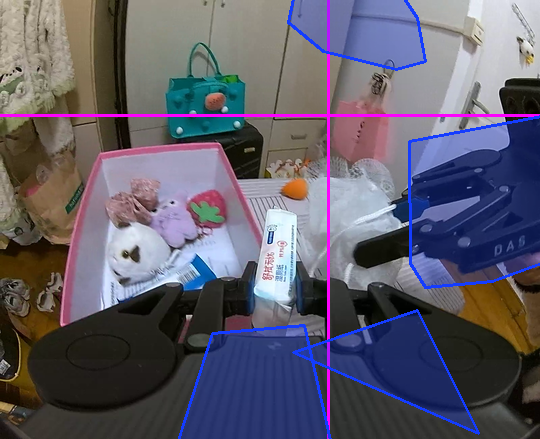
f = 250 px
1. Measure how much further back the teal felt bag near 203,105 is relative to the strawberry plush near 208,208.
18.2 inches
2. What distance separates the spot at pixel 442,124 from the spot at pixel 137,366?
40.9 inches
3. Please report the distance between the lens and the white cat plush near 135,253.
10.3 inches
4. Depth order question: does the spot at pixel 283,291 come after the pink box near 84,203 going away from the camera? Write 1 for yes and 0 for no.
0
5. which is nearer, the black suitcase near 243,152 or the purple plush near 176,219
the purple plush
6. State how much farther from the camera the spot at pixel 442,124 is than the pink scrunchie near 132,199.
17.7 inches
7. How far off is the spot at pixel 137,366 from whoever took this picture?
1.7 inches
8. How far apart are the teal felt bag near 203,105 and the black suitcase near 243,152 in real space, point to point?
10.3 inches
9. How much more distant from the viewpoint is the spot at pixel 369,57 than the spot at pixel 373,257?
33.4 inches
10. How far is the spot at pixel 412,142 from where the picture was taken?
34.1 inches
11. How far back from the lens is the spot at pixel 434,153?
33.1 inches
